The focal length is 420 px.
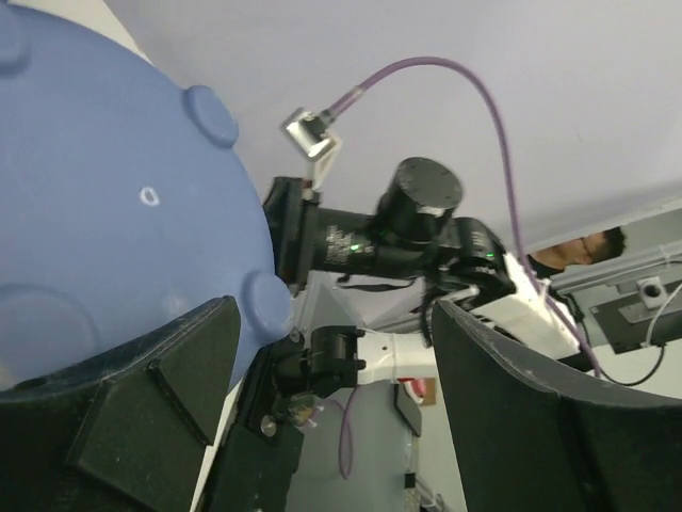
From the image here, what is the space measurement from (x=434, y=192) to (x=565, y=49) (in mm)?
473

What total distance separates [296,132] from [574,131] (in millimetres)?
583

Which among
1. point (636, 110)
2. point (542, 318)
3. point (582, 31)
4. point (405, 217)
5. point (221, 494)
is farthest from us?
point (636, 110)

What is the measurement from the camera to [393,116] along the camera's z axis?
678 millimetres

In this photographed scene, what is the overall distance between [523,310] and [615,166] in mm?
517

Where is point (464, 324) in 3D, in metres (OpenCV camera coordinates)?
(0.032, 0.017, 0.112)

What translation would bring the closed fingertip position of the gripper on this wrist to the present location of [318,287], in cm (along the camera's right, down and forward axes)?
(-5.1, 3.8, 68.8)

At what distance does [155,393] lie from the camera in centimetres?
8.7

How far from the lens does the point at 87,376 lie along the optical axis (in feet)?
0.253

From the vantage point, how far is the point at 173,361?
9.5 cm

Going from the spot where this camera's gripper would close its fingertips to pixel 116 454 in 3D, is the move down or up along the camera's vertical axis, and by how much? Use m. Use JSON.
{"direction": "down", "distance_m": 0.018}

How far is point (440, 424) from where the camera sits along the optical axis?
3.945ft

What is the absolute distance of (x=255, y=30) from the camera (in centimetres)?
60.7

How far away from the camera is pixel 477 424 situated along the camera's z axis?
95mm

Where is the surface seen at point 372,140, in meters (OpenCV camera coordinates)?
(0.045, -0.202, 0.705)

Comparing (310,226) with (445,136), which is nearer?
(310,226)

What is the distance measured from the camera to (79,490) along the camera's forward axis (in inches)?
2.64

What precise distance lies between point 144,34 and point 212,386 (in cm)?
66.4

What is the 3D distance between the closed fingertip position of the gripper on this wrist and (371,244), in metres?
0.202

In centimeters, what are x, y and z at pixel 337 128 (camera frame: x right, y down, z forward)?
(-1.4, -21.8, 69.1)

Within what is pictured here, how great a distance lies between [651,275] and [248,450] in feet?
2.484

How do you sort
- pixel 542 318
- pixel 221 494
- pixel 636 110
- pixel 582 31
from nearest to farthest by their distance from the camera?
1. pixel 542 318
2. pixel 221 494
3. pixel 582 31
4. pixel 636 110

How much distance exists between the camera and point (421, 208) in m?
0.305

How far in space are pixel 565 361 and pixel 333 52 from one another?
0.525 metres

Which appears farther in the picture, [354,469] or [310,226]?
[354,469]

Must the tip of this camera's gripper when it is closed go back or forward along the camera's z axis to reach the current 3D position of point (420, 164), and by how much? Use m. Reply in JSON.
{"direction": "forward", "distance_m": 0.179}

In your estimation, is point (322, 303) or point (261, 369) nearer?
point (261, 369)
